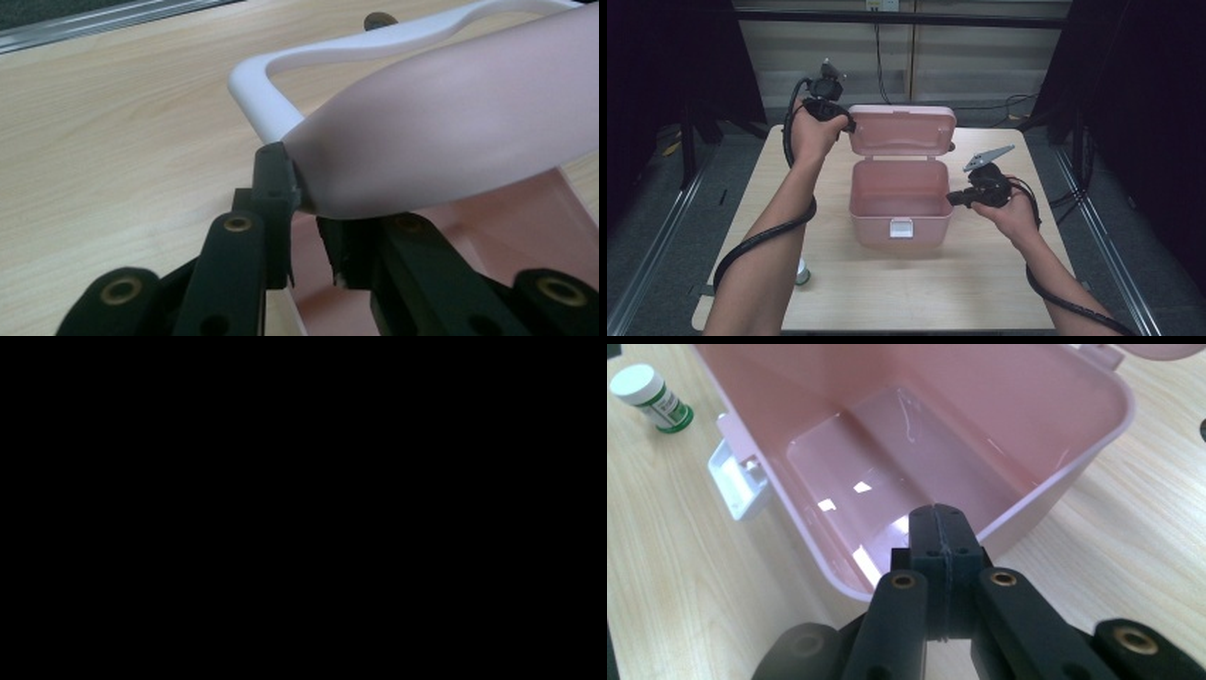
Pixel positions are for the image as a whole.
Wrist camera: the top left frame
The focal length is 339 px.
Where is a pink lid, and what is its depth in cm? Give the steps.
Pixel: (445, 132)
Edge pixels: (434, 51), (477, 193)
Size in pixels = √((477 - 434)² + (193 - 51)²) = 148 px
Physical size ≈ 2.8 cm
Distance from the camera = focal length · physical size / size in pixels = 339 · 2.8 / 148 = 6.4 cm
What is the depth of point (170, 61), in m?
0.373
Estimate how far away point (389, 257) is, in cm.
6.9
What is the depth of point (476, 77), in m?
0.061
